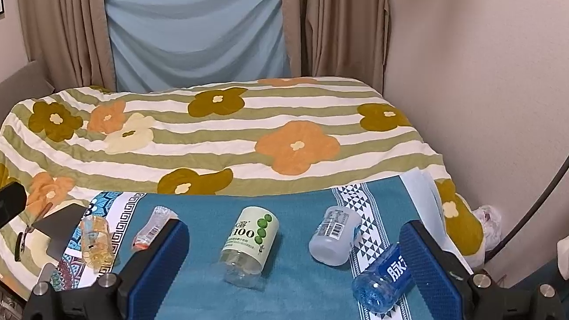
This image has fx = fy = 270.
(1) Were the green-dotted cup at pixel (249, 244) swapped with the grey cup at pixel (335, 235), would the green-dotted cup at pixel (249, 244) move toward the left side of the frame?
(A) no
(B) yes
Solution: (A) no
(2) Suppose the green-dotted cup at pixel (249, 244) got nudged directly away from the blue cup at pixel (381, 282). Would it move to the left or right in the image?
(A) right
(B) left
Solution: (B) left
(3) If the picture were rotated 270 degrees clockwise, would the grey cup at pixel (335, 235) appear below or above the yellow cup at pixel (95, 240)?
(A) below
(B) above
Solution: (B) above
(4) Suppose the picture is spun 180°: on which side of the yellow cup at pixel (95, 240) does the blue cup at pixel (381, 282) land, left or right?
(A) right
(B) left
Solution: (B) left
